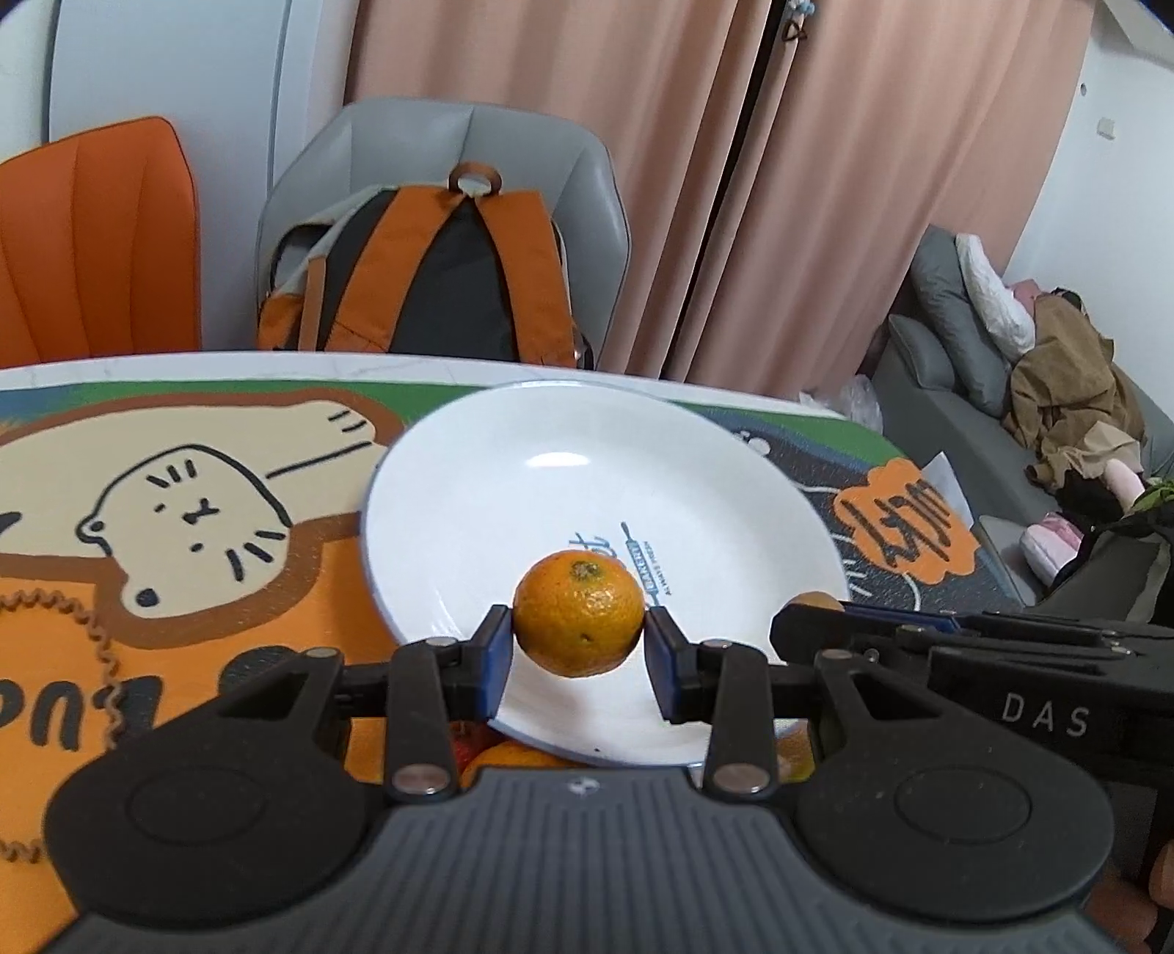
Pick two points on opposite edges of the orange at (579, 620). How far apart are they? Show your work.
Real size ~ 3.5 cm
Edges: (579, 549), (579, 678)
Size in the image = 678 - 549 = 129 px
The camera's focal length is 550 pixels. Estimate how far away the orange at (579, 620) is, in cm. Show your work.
Depth = focal length * real size / size in the image = 550 * 3.5 / 129 = 14.9 cm
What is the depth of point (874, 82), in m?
1.067
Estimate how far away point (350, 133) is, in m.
0.545
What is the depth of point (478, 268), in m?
0.545
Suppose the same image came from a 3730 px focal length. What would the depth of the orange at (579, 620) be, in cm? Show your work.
Depth = focal length * real size / size in the image = 3730 * 3.5 / 129 = 101.2 cm
